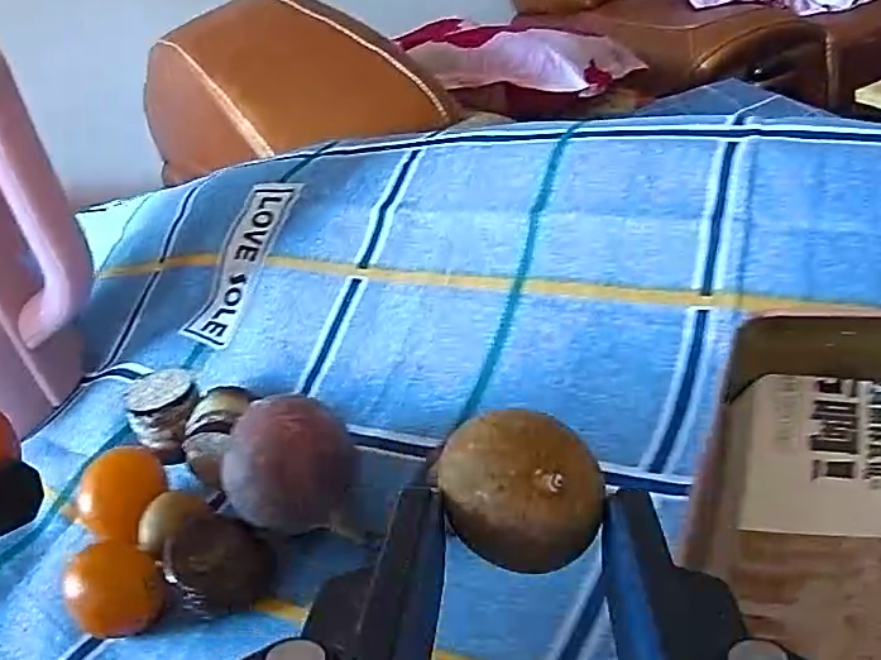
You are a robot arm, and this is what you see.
Where, left or right, would the purple fruit at pixel (290, 464) be in a left-right mirrored copy of the picture? right
If the small brown-green round fruit at pixel (523, 492) were turned to face the purple fruit at pixel (290, 464), would it be facing to the left or right in the photo? left
Stretching a string straight from the camera to each, which of the small brown-green round fruit at pixel (523, 492) or the purple fruit at pixel (290, 464) needs less string? the small brown-green round fruit
